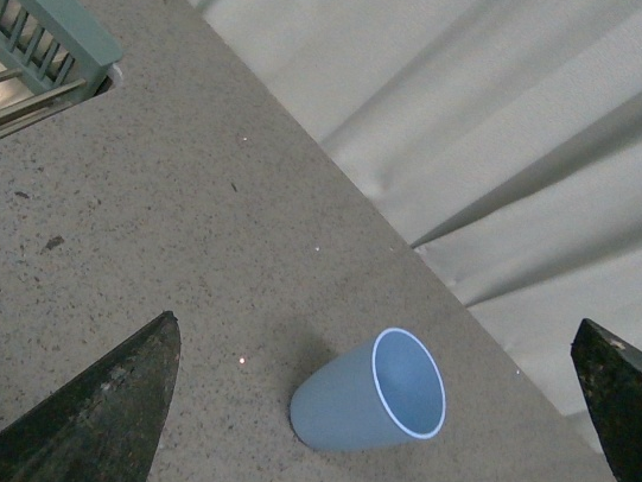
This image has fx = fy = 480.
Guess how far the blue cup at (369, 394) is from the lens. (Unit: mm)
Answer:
306
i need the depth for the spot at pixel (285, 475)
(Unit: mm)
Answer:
348
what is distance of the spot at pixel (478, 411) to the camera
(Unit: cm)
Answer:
58.1
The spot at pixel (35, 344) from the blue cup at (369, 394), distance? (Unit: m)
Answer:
0.203
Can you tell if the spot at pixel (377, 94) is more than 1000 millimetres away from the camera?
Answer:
Nope
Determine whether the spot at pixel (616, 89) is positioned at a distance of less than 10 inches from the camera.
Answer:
Nope
